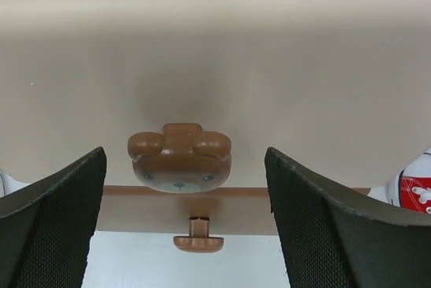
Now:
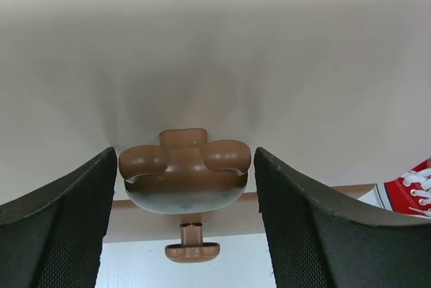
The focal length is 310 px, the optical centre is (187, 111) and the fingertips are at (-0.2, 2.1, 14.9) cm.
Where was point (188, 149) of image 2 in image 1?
[181, 139]
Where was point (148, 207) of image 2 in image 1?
[149, 184]
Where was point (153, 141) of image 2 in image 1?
[158, 131]
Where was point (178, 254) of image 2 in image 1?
[184, 243]
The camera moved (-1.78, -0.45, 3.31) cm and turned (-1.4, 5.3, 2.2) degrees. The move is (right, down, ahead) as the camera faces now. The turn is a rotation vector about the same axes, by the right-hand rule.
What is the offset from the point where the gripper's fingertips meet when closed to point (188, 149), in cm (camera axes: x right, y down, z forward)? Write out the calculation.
In image 1: (181, 139)
Lens distortion: small
With the camera's turn undone = (181, 139) rotated by (1.4, -5.3, -2.2) degrees = (153, 132)
Disparity in x = 153 − 188 = -35 px
Pixels from centre = 153 − 187 = -34 px
Depth = (focal length × move right − pixels from centre × move ahead) ÷ disparity = (310 × (-1.78) − (-34) × 3.31) ÷ (-35) = (-551.8 − (-112.54)) ÷ (-35) = -439.26 ÷ (-35) = 12.6 cm
Right of the camera = (x − centre x) × depth ÷ focal length = (188 − 187) × 12.6 ÷ 310 = 0.0 cm
Down from the camera = (y − centre y) × depth ÷ focal length = (149 − 111) × 12.6 ÷ 310 = 1.5 cm
Offset = (right, down, depth) − fingertips = (0.0, 1.5, 12.6) − (-0.2, 2.1, 14.9) = (0.2, -0.6, -2.3) cm
Between the fingers? no
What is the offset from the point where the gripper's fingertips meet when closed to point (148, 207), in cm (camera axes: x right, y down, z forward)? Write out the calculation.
In image 1: (149, 184)
Lens distortion: small
With the camera's turn undone = (149, 184) rotated by (1.4, -5.3, -2.2) degrees = (123, 179)
Disparity in y = 179 − 207 = -28 px
Pixels from centre = 179 − 111 = 68 px
Depth = (focal length × move down − pixels from centre × move ahead) ÷ disparity = (310 × (-0.45) − 68 × 3.31) ÷ (-28) = (-139.5 − 225.08) ÷ (-28) = -364.58 ÷ (-28) = 13.0 cm
Right of the camera = (x − centre x) × depth ÷ focal length = (148 − 187) × 13.0 ÷ 310 = -1.6 cm
Down from the camera = (y − centre y) × depth ÷ focal length = (207 − 111) × 13.0 ÷ 310 = 4.0 cm
Offset = (right, down, depth) − fingertips = (-1.6, 4.0, 13.0) − (-0.2, 2.1, 14.9) = (-1.4, 1.9, -1.9) cm
Between the fingers? maybe
